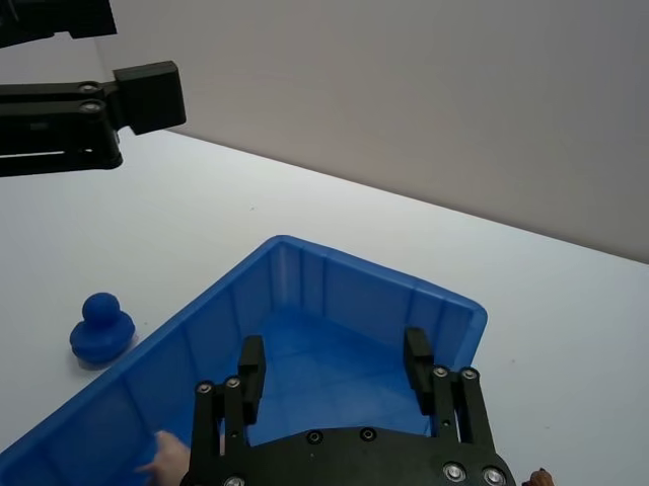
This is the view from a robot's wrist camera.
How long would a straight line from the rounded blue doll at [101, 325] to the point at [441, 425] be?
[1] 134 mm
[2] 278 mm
2
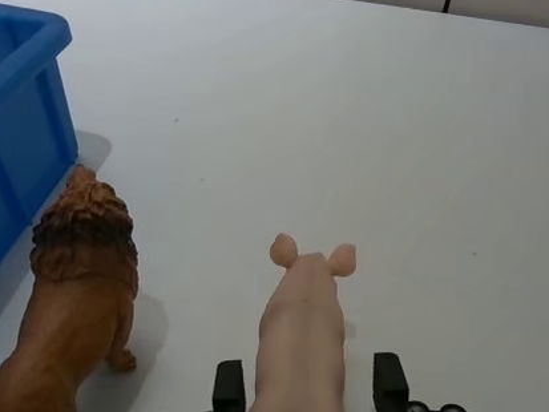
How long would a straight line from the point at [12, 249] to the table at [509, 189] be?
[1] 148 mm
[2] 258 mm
2
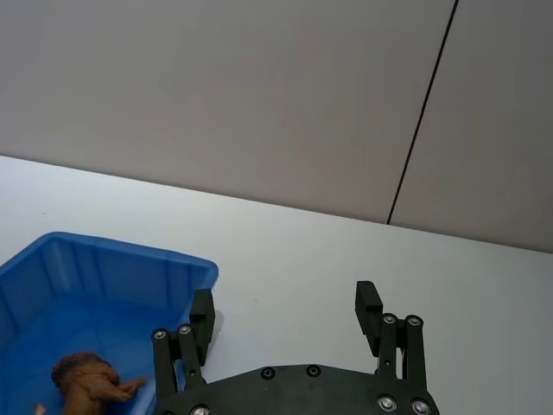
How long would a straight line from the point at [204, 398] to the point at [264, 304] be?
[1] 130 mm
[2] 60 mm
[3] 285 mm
3
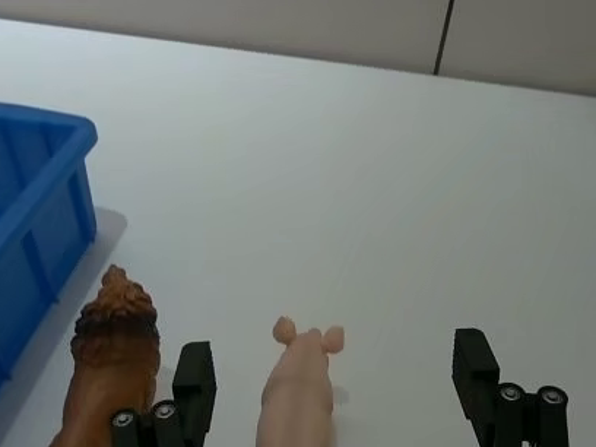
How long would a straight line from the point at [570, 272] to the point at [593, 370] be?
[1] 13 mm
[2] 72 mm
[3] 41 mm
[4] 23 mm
2
